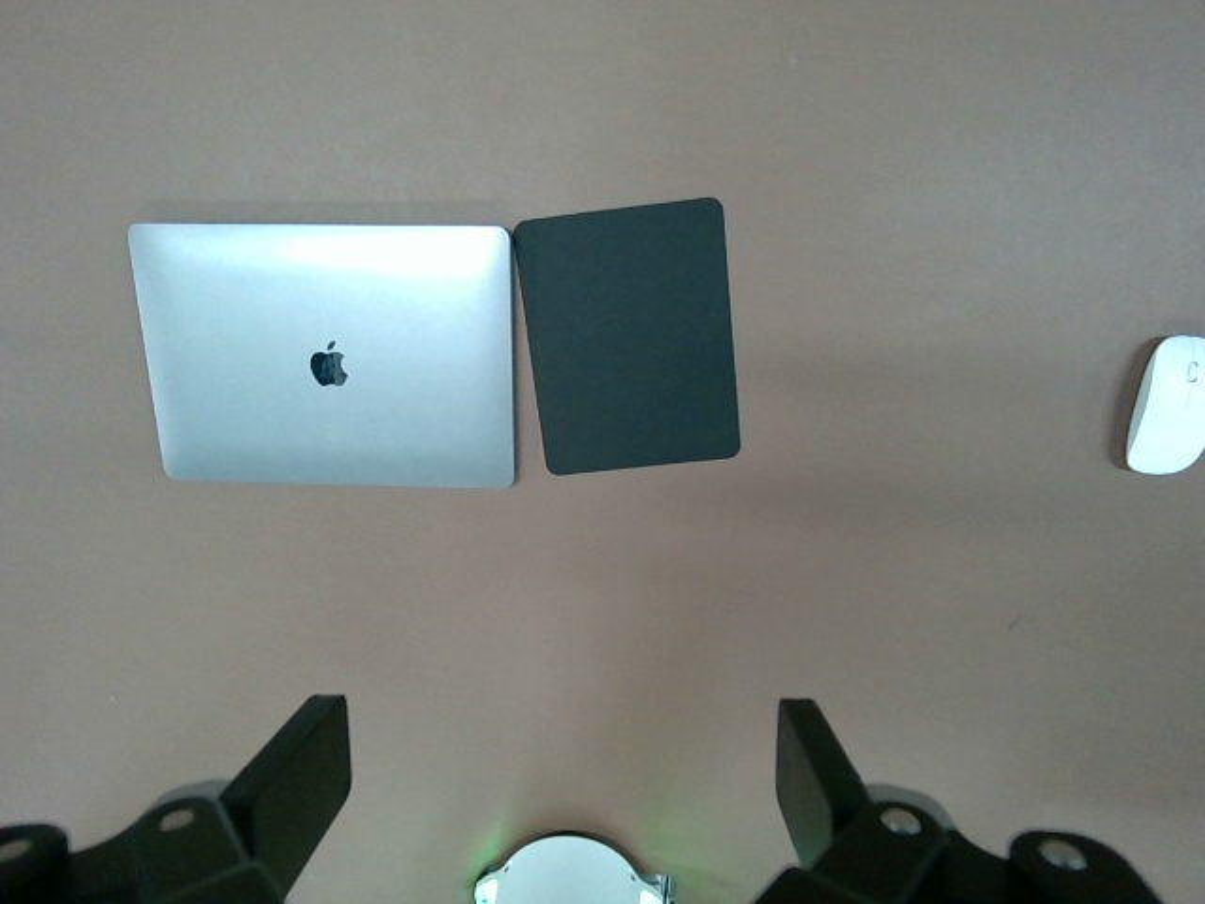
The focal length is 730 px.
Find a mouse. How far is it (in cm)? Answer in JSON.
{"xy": [1168, 405], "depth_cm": 57.0}
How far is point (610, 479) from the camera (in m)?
0.621
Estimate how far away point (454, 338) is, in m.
0.583
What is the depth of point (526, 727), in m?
0.686
